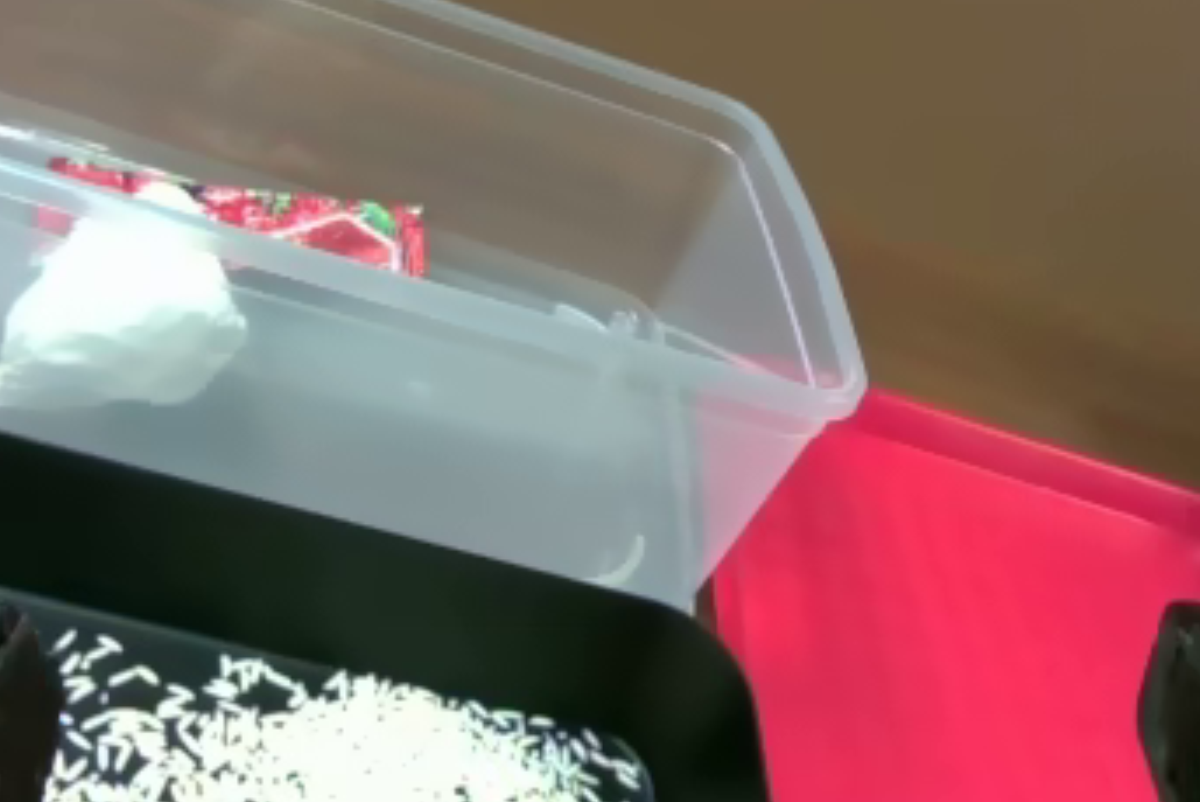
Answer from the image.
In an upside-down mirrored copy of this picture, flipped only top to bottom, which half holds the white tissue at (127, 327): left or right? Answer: Left.
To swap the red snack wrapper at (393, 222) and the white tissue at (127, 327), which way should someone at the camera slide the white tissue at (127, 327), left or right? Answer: Right.
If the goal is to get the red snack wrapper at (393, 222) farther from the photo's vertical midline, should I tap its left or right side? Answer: Right.
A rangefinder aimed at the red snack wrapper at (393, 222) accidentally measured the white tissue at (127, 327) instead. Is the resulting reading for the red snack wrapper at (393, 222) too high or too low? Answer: Too low.
